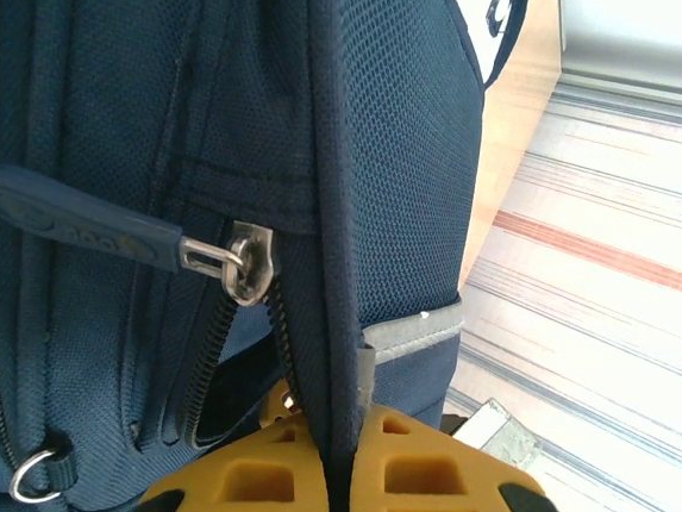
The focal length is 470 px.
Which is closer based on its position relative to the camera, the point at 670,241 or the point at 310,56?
the point at 310,56

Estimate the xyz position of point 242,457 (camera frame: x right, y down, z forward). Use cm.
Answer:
(-1.5, 3.1, 7.1)

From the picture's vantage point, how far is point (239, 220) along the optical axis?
79 mm

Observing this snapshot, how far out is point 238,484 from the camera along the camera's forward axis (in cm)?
7.0

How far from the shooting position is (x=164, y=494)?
62mm

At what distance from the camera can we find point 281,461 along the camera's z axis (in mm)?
71

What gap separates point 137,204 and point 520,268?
2.420 ft

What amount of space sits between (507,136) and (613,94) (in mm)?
267

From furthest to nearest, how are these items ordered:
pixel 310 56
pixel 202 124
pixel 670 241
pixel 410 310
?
pixel 670 241
pixel 410 310
pixel 202 124
pixel 310 56

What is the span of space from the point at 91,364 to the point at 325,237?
0.266ft

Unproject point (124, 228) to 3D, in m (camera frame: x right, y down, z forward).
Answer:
(-0.037, -0.005, 0.079)

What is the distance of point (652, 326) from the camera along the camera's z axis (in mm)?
662

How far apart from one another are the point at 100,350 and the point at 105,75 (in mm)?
65

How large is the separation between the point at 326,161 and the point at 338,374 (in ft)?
0.107

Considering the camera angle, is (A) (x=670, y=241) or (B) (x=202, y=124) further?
(A) (x=670, y=241)

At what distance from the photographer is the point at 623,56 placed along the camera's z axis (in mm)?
739

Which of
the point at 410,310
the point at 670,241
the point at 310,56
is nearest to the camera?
the point at 310,56

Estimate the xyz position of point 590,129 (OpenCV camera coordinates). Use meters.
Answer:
(0.398, -0.202, 0.743)

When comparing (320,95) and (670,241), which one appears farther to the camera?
(670,241)

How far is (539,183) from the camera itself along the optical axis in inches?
30.01

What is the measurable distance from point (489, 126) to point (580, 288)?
1.076 ft

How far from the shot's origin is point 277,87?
69mm

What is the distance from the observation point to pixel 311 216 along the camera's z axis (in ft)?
0.228
